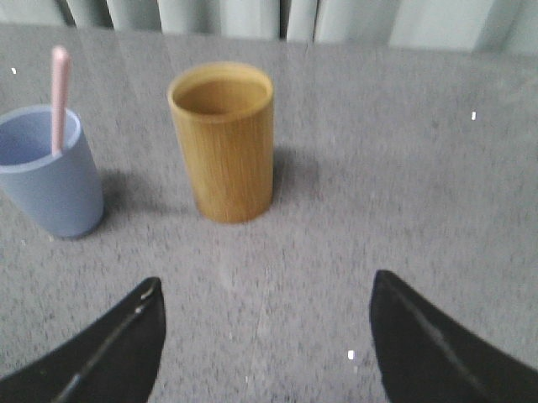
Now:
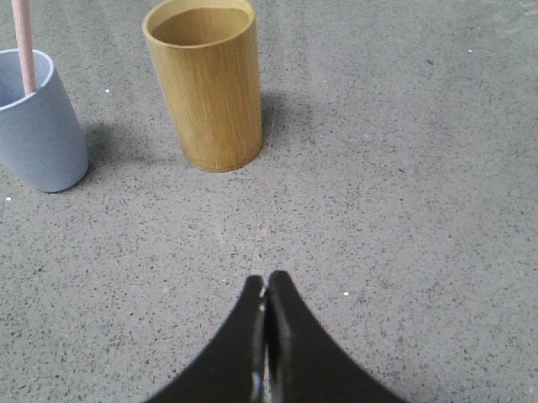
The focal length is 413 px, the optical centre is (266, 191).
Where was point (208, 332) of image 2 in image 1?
[213, 388]
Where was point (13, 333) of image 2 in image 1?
hidden
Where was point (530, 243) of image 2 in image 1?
[532, 310]
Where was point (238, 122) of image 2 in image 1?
[251, 179]
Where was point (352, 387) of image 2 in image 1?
on the gripper
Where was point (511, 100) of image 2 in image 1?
[513, 166]
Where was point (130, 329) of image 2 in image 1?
hidden
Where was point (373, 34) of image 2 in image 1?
[380, 95]
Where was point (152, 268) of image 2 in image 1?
hidden
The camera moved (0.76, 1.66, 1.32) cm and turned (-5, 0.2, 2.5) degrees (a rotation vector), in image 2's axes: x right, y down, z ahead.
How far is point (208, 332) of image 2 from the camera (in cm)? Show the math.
In image 1: (213, 388)
Lens distortion: small
With the camera's turn undone = (213, 388) rotated by (5, -0.2, -2.5) degrees = (221, 348)
Disparity in y = 348 - 332 = 16 px
Pixels from centre = 348 - 191 = 157 px
Depth = (focal length * move down - pixels from centre * move ahead) / disparity = (413 * 1.66 - 157 * 1.32) / 16 = (685.58 - 207.24) / 16 = 478.34 / 16 = 29.9 cm
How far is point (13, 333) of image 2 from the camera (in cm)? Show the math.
In image 1: hidden, so can't triangulate
Estimated depth ~ 29.5 cm
